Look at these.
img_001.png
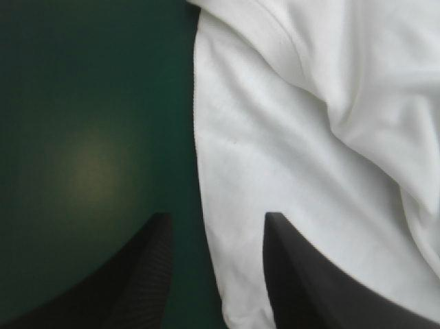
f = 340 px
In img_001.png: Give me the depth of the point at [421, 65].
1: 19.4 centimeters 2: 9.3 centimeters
1
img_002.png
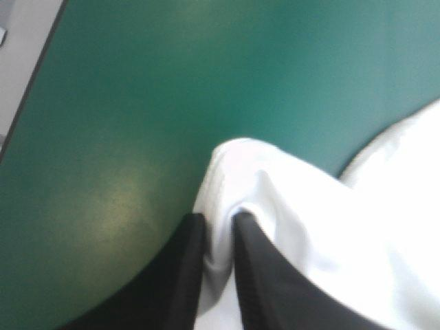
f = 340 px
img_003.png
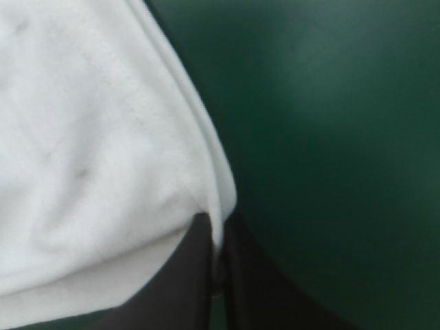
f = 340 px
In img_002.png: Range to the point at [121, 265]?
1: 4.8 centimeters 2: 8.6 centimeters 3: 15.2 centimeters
3
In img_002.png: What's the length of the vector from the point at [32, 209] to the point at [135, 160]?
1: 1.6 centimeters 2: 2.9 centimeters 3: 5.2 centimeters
3
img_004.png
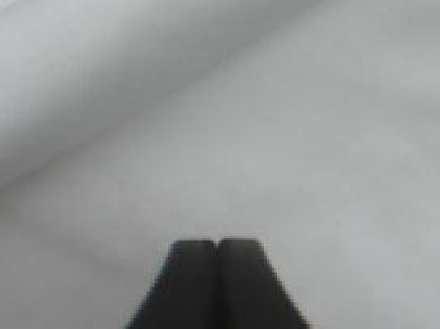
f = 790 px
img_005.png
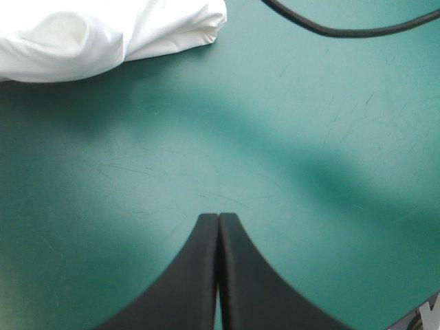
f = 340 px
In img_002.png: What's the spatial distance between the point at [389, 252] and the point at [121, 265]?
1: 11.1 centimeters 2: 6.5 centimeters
1
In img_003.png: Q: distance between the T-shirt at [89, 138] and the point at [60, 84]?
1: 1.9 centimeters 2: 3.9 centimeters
1
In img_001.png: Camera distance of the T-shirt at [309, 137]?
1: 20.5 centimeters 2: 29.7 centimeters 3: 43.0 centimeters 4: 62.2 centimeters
1
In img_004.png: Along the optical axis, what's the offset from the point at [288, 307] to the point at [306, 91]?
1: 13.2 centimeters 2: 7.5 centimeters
2
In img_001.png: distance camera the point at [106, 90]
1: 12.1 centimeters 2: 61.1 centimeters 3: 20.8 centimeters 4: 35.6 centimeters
3
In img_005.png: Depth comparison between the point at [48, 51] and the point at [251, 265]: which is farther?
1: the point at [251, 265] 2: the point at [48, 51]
2
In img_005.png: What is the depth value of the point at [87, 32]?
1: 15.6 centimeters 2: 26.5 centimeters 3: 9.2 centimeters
2
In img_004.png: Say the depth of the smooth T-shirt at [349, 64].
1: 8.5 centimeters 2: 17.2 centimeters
2
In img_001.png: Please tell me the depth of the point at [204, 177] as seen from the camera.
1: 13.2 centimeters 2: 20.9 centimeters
2
